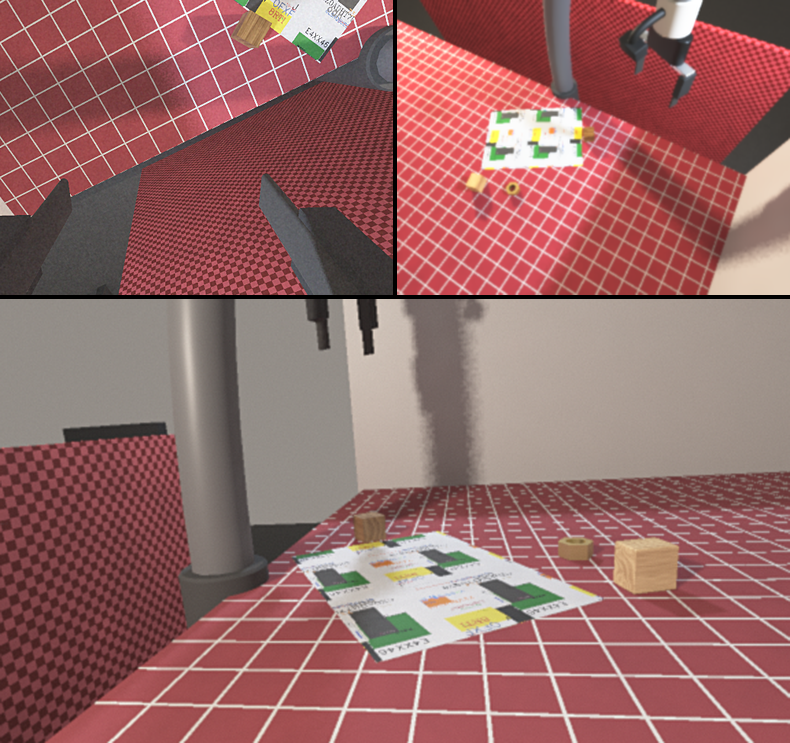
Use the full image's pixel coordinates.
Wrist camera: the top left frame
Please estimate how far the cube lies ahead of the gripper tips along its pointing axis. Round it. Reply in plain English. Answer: 0.24 metres in the pointing direction.
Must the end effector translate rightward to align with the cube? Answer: Yes.
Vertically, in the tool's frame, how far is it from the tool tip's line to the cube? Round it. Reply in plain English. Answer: A correction of 0.10 metres up.
